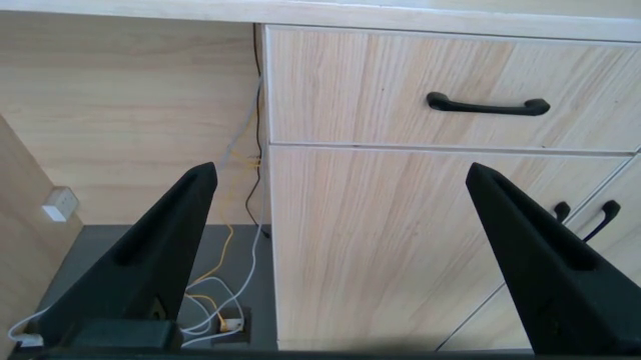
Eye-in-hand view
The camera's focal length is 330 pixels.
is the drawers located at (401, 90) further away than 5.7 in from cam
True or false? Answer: true
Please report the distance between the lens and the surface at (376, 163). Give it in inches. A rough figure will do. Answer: Close to 16 in.
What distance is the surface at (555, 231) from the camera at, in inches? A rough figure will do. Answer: Roughly 4 in from the viewpoint.
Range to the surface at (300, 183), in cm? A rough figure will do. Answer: 42 cm from the camera.
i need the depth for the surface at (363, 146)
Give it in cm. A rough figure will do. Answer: I'd estimate 38 cm.
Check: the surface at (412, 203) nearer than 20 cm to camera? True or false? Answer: false
